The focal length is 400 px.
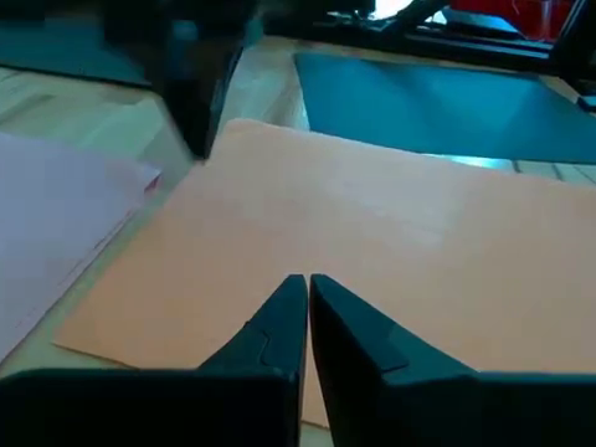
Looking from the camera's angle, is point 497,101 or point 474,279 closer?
point 474,279

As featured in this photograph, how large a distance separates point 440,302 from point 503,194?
13.7 cm

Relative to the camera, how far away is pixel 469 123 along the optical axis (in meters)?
0.389

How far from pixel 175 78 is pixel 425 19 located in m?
0.406

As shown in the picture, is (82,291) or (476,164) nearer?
(82,291)

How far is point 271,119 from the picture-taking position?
355 millimetres

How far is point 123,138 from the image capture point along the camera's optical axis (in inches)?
11.78

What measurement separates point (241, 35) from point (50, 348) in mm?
171

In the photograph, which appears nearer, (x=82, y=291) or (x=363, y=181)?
(x=82, y=291)

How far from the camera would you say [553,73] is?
512 mm

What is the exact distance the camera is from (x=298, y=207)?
0.846 ft

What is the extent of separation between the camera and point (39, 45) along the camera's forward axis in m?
0.425

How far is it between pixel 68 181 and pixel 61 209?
0.029m

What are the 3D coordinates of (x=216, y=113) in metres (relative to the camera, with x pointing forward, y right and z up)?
(0.228, -0.047, 0.063)

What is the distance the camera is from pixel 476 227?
10.52 inches

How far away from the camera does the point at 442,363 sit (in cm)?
6.3

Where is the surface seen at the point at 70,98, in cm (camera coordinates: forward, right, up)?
(34.1, -20.3, 11.1)

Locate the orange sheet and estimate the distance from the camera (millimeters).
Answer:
(388, 236), 247 millimeters
